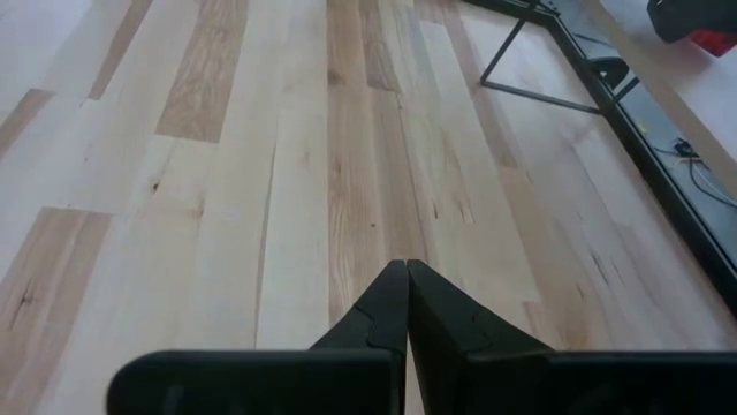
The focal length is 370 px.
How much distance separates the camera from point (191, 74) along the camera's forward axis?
328 millimetres

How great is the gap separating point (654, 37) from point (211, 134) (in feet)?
1.212

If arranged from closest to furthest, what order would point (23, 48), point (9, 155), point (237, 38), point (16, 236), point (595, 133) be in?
point (16, 236), point (9, 155), point (23, 48), point (237, 38), point (595, 133)

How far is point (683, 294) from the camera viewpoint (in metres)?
0.357

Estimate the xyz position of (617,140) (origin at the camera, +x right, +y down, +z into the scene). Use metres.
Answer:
(0.334, -0.093, 0.499)

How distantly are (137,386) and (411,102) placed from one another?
15.64 inches

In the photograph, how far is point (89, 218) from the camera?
0.229 m

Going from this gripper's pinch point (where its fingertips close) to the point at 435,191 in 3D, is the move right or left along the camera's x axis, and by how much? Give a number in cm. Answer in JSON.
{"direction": "right", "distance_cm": 4.8}

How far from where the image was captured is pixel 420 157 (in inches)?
14.00

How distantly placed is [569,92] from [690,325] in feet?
1.118

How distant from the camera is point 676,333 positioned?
1.061 ft

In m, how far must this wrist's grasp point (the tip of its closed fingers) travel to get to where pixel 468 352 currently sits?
0.051

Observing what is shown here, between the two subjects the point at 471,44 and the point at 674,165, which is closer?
the point at 674,165

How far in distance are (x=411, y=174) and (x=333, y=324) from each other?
157mm

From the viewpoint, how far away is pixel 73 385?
7.09 inches

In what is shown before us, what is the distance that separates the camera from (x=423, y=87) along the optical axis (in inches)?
16.85

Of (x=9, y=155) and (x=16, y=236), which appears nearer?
(x=16, y=236)

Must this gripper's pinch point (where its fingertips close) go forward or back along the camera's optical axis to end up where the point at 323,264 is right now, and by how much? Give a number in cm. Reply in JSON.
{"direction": "forward", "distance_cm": 15.0}

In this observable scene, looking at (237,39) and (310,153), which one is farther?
(237,39)

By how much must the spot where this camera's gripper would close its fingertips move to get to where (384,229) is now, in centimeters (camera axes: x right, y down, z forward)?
(0.1, -0.2, 18.3)

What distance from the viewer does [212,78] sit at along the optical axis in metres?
0.332

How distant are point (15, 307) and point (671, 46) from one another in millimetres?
483

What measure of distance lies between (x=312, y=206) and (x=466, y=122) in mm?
220

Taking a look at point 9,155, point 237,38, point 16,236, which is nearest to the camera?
point 16,236

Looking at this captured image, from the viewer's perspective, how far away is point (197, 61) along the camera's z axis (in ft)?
1.114

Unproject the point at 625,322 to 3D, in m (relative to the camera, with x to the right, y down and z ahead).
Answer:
(0.217, 0.096, 0.314)

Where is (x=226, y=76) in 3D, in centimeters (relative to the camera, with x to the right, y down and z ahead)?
(-13.1, -12.1, 34.0)
